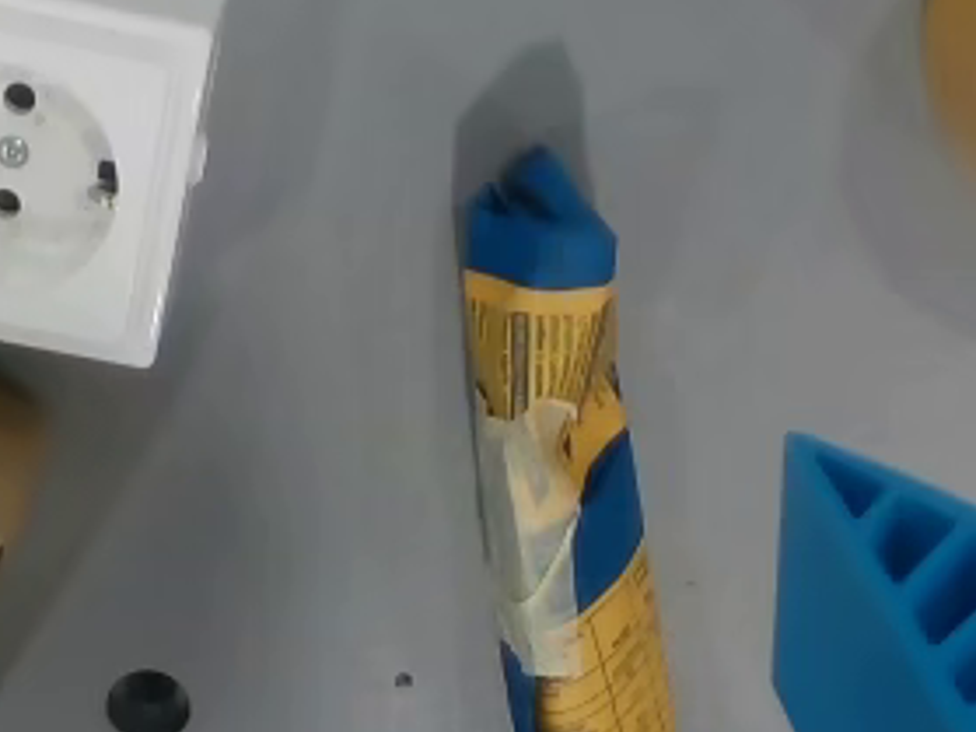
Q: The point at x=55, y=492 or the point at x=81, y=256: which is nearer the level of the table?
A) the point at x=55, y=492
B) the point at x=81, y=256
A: A)
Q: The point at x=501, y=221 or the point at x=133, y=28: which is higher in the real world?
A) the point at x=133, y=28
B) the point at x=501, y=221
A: A)
